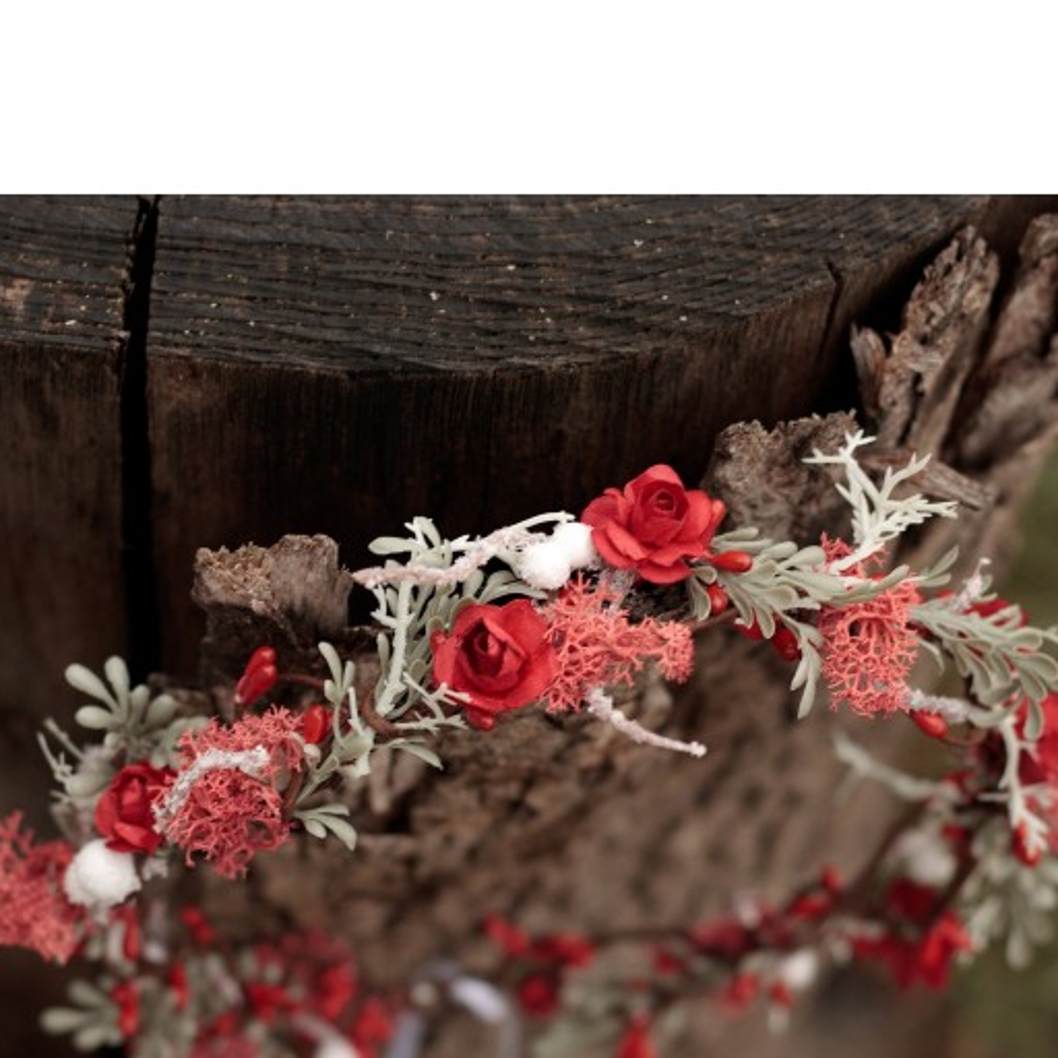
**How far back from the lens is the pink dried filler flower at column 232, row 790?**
16.4 inches

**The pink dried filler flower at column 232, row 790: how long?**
1.2 inches

